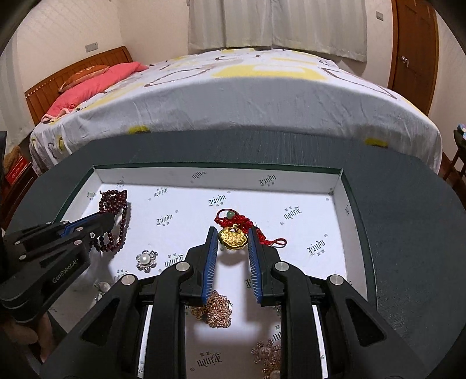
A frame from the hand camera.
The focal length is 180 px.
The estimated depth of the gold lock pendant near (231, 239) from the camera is 12.2 centimetres.
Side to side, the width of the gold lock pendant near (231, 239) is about 1.9 centimetres.
